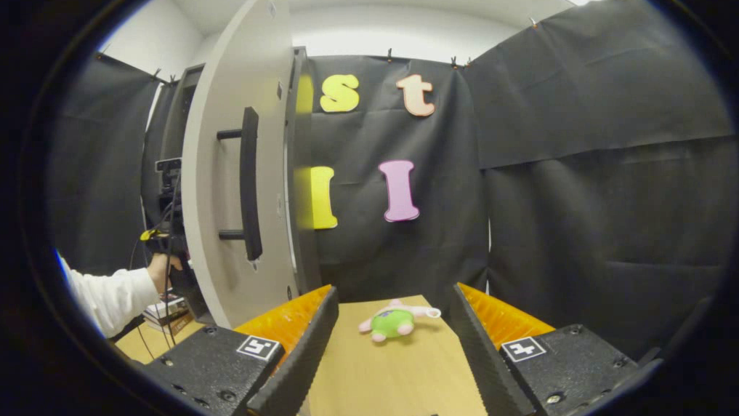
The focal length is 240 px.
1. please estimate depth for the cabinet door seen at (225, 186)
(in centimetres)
18.5
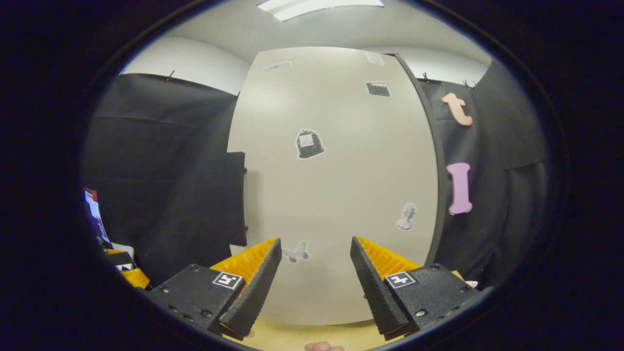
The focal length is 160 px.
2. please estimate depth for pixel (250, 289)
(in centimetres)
6.3
